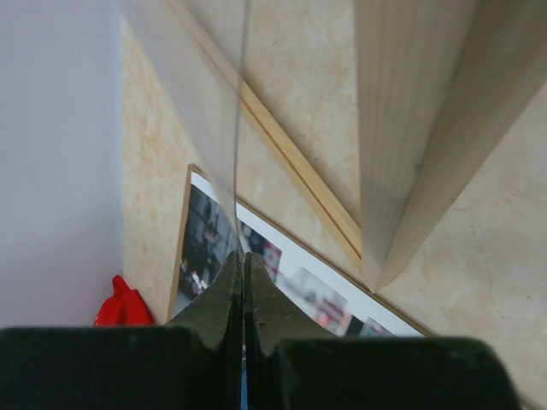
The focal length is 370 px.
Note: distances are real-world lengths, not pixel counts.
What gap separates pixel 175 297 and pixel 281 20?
0.308 metres

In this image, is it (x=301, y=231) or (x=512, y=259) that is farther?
(x=301, y=231)

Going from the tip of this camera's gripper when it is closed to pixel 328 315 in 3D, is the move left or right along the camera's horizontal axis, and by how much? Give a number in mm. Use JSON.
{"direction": "right", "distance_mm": 23}

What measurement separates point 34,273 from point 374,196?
1.979ft

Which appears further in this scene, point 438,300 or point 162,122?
point 162,122

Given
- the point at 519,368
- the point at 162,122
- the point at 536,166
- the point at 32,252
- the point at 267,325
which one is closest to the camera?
the point at 519,368

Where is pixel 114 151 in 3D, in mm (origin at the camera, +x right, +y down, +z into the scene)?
(-282, -95, 636)

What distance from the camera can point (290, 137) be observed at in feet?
1.134

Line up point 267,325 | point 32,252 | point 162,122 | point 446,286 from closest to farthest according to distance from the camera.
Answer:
1. point 267,325
2. point 446,286
3. point 162,122
4. point 32,252

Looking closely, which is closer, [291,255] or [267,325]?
[267,325]

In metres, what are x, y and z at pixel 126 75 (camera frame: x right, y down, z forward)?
(-0.229, -0.202, 0.559)

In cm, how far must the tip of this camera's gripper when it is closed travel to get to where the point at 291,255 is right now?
21.6

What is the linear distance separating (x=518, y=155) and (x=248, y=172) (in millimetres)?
239

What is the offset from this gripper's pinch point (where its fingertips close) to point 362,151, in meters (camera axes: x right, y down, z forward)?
(0.080, -0.061, 0.142)

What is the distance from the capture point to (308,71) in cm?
31.9

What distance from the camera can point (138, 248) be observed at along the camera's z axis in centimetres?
62.8

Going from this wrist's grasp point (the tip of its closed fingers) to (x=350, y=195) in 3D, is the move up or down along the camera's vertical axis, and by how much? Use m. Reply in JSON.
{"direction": "up", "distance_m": 0.027}

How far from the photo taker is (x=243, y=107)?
38.2 centimetres

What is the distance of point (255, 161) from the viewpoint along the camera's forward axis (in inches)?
15.08

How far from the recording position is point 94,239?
666 mm

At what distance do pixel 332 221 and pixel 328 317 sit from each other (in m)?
0.250

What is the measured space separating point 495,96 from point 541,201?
6.9 cm

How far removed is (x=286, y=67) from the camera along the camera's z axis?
33.5cm

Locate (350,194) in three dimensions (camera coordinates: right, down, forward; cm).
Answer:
(6.3, -0.9, 30.9)

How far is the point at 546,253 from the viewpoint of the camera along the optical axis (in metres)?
0.223

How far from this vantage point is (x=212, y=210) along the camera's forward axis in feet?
1.446

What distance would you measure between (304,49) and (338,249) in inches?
6.89
